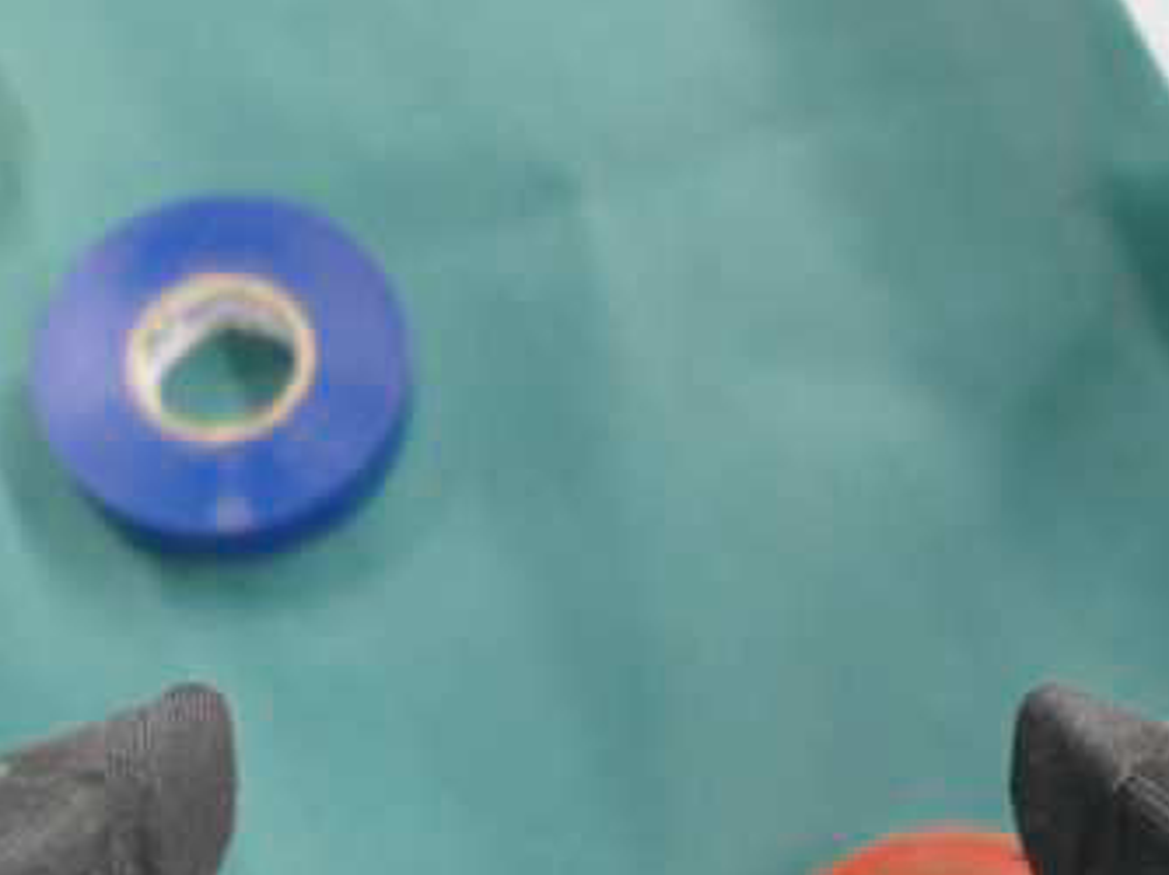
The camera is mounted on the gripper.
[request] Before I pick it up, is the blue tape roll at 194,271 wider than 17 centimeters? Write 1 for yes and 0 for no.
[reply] 0
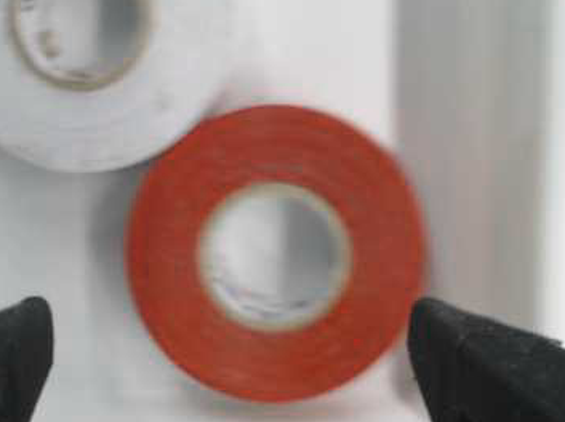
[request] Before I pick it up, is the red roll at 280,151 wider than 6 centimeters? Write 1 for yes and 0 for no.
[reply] 1
